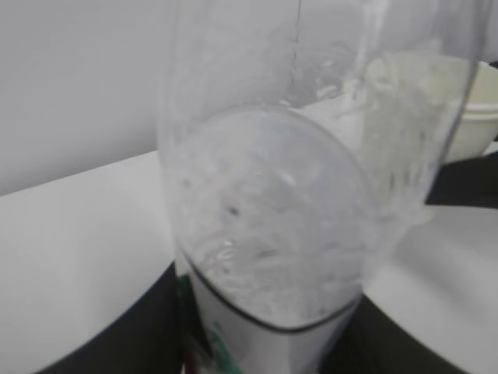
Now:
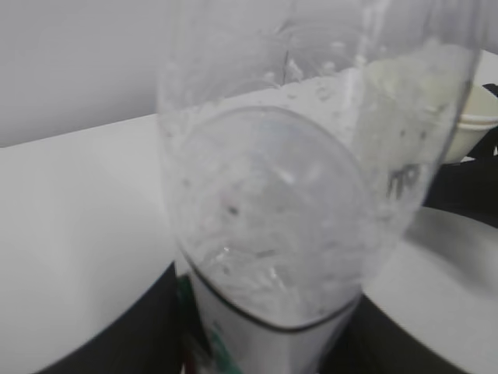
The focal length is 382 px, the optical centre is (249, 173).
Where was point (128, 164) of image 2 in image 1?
[145, 202]
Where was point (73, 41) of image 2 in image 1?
[92, 91]
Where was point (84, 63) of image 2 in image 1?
[103, 109]
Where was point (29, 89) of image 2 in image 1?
[54, 137]
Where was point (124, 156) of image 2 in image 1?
[142, 194]
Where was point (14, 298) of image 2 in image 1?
[51, 339]
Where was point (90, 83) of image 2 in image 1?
[109, 126]
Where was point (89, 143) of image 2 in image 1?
[110, 182]
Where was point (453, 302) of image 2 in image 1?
[449, 331]
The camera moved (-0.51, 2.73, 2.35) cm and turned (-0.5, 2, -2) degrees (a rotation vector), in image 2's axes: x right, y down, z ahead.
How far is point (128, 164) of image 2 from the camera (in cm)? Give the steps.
Match in image 1: (145, 202)
Lens distortion: small
Corrected for the turn = (145, 202) rotated by (0.5, -2, 2) degrees = (130, 195)
Parallax in y = 195 - 164 = 31 px
Pixels from centre = 195 - 173 = 22 px
Depth = (focal length * move down - pixels from centre * move ahead) / parallax = (382 * 2.73 - 22 * 2.35) / 31 = (1042.86 - 51.7) / 31 = 991.16 / 31 = 32.0 cm
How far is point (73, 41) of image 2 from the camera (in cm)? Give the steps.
Match in image 1: (92, 91)
Lens distortion: small
Corrected for the turn = (92, 91) rotated by (0.5, -2, 2) degrees = (79, 80)
Parallax in y = 80 - 41 = 39 px
Pixels from centre = 80 - 173 = -93 px
Depth = (focal length * move down - pixels from centre * move ahead) / parallax = (382 * 2.73 - (-93) * 2.35) / 39 = (1042.86 - (-218.55)) / 39 = 1261.41 / 39 = 32.3 cm
